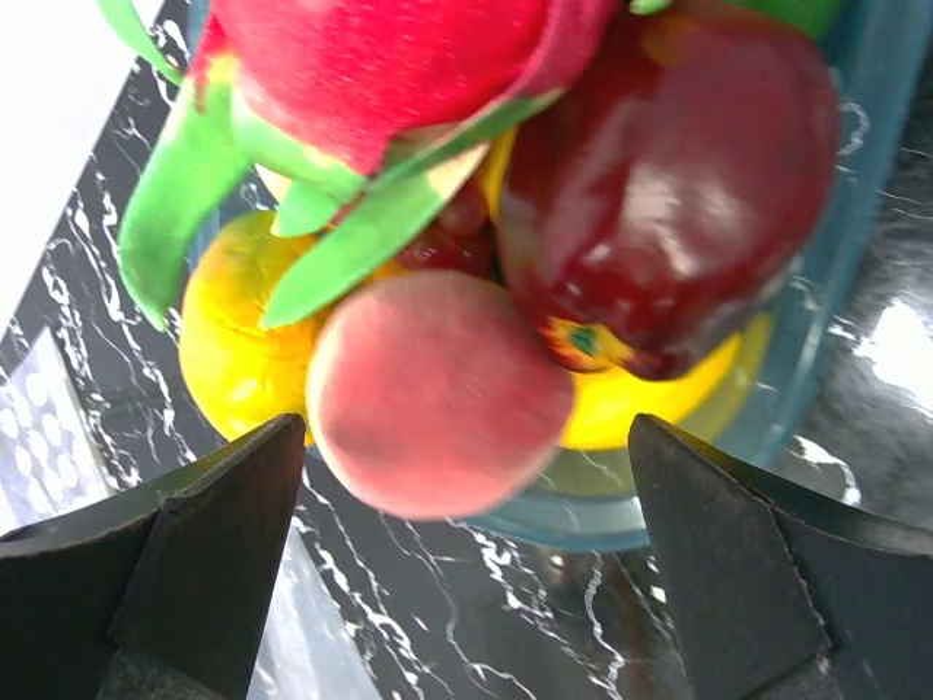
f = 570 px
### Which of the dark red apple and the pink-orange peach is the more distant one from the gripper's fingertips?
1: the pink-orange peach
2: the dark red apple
2

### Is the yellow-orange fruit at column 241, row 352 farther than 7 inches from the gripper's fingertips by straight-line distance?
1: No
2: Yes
1

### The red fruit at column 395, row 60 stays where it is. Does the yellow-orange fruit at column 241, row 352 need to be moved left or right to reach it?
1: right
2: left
1

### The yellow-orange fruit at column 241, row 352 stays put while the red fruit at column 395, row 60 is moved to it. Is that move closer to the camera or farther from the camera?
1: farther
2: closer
1

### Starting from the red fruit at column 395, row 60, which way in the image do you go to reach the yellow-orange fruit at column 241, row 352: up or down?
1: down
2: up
1

